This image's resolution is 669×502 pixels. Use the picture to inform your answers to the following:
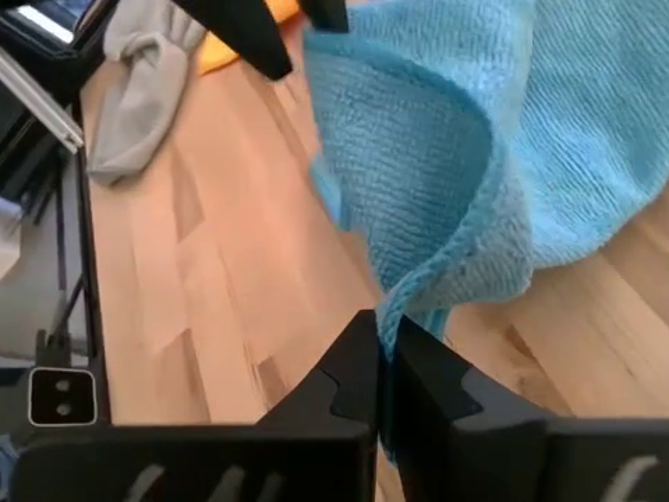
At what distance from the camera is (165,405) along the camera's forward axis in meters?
0.292

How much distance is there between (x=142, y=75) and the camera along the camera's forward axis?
40.7 cm

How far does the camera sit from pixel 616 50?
6.54 inches

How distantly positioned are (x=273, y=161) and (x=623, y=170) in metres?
0.206

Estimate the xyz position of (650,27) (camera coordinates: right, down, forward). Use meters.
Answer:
(0.113, -0.080, 0.160)

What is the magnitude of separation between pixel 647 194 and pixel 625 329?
0.049 meters

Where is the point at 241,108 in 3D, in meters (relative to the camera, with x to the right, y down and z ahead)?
(-0.070, -0.108, 0.345)

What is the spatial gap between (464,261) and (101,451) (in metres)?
0.083

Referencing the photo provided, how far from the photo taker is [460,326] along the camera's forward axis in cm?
19.8

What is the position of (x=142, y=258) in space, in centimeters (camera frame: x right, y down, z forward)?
(-15.2, 0.6, 36.0)

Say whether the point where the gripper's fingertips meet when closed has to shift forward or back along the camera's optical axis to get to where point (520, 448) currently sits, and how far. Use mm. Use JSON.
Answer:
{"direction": "back", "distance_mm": 68}

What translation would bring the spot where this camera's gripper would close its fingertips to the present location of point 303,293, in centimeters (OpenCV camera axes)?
(-2.9, 0.5, 14.6)

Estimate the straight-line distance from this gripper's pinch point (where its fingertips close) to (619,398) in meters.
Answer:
0.106

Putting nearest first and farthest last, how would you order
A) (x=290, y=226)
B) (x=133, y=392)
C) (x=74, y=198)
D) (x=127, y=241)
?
1. (x=290, y=226)
2. (x=133, y=392)
3. (x=127, y=241)
4. (x=74, y=198)

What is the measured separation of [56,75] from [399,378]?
0.618 meters

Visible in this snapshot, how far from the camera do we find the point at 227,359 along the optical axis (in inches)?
10.74

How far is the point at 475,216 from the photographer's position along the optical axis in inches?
3.92

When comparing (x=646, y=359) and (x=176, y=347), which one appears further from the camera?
(x=176, y=347)

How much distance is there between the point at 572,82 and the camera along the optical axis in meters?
0.173

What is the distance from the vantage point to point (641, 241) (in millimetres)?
168

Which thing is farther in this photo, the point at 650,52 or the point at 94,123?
the point at 94,123

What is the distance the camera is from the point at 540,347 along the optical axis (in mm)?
177

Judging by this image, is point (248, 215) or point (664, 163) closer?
point (664, 163)

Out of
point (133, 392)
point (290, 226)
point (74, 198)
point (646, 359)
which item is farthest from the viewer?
point (74, 198)

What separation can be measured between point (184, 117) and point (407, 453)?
0.373 m

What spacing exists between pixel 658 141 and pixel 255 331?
21.3cm

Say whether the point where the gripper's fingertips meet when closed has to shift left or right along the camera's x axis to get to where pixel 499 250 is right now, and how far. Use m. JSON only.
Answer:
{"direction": "right", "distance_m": 0.026}
